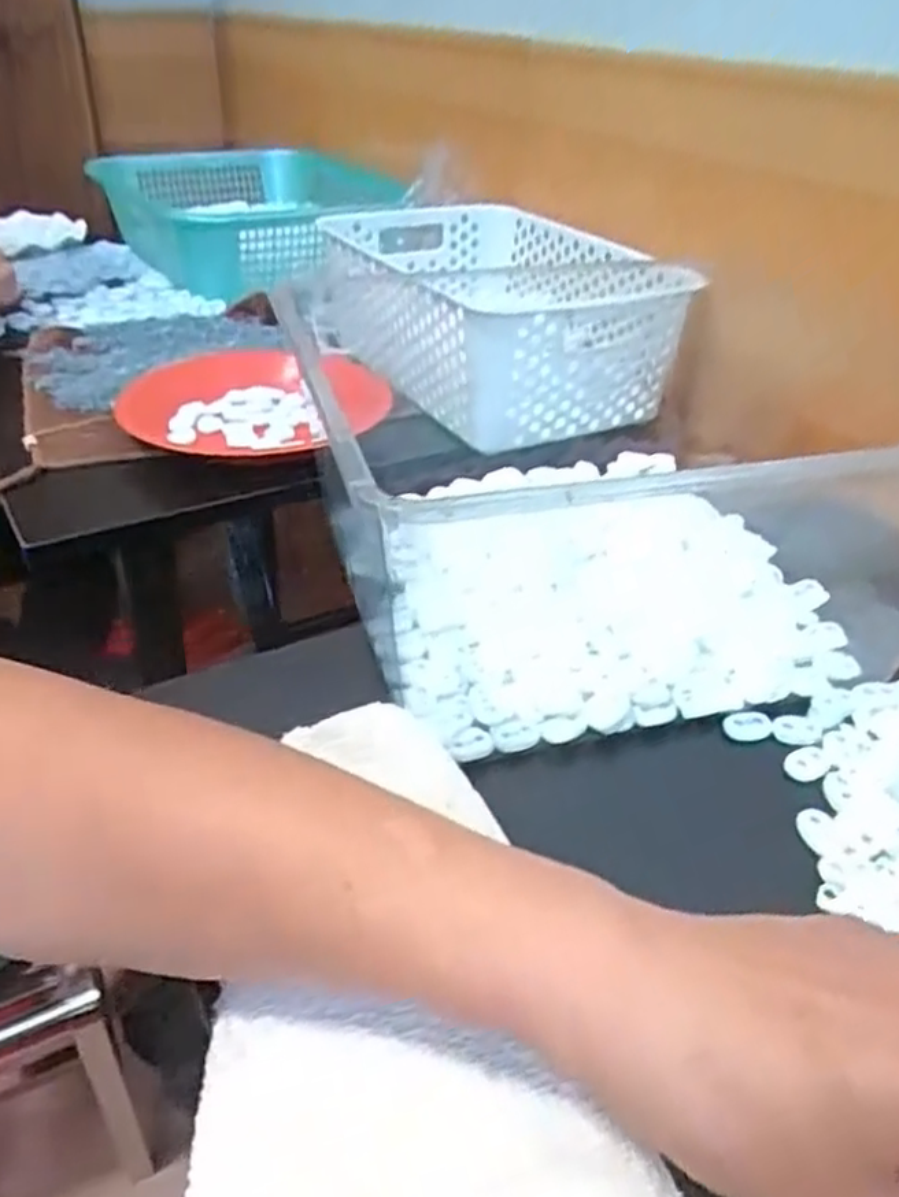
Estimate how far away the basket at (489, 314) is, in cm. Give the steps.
Endpoints: (317, 226), (677, 353)
Actual size: about 32.9 cm
Size in the image = sqrt((677 - 317)^2 + (353 - 226)^2) = 382 px
Focal length: about 890 px
Depth = focal length * actual size / size in the image = 890 * 32.9 / 382 = 76.7 cm
